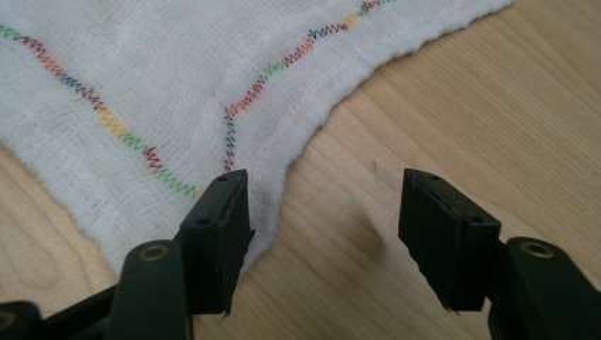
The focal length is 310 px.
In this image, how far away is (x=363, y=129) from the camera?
13.1 cm

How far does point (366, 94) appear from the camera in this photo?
0.137 meters

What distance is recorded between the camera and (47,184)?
0.337ft

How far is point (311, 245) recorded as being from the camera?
11.1 centimetres

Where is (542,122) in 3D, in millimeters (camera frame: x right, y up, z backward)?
(117, 23, -148)

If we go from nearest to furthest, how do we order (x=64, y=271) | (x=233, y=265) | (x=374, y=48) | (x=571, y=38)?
(x=233, y=265) → (x=64, y=271) → (x=374, y=48) → (x=571, y=38)

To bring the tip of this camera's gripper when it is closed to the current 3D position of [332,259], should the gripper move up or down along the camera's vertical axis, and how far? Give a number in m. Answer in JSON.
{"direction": "down", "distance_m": 0.026}

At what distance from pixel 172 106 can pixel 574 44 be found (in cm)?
21.4

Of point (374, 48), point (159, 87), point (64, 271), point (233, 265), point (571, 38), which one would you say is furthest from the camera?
point (571, 38)

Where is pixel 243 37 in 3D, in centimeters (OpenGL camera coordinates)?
(-2.5, 5.8, -13.4)

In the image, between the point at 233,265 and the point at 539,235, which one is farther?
the point at 539,235

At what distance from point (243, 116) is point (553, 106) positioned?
15.2cm

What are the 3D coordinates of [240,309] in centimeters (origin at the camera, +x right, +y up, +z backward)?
(-1.9, -4.6, -10.0)

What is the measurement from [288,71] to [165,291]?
106 millimetres

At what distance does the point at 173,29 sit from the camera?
0.129 metres

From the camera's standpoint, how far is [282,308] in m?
0.102

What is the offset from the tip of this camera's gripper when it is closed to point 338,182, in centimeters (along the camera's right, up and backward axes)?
(0.6, 0.2, -0.8)

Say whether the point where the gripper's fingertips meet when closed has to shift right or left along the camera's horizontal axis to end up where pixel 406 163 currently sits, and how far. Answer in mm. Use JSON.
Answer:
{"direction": "right", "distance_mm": 35}

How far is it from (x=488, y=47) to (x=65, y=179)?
0.650 ft

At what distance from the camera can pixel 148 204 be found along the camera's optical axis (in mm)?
97

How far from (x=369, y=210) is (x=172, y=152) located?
0.077 metres

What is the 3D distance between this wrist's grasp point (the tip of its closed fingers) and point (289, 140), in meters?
0.025

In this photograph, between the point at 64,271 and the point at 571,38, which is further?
the point at 571,38

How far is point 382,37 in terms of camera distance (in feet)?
0.492

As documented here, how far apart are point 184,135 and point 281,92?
1.69 inches

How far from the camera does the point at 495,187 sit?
13.1 centimetres
